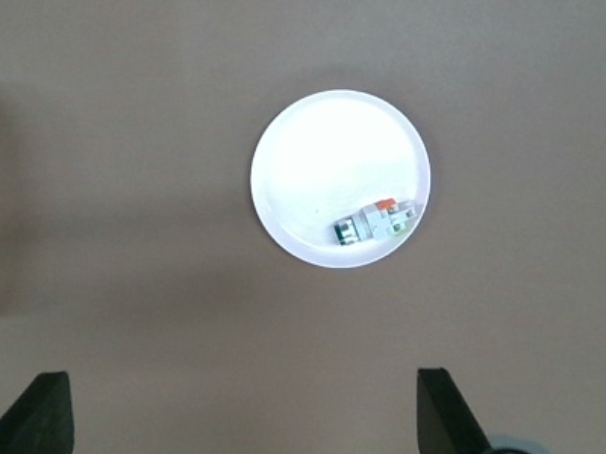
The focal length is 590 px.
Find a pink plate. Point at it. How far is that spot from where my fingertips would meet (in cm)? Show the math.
Where the fingertips would meet: at (245, 380), depth ≈ 16.4 cm
Pink plate: at (318, 156), depth ≈ 61.6 cm
Forward = object depth − fingertip depth = 61.6 − 16.4 = 45.2 cm
Right of the fingertips ≈ 4.7 cm
Down from the fingertips ≈ -7.1 cm
Straight-line distance = √(forward² + right² + down²) = √(45.2² + 4.7² + (-7.1)²) = 46.0 cm
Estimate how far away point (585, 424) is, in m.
0.643
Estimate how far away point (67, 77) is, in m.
0.618
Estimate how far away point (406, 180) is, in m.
0.615
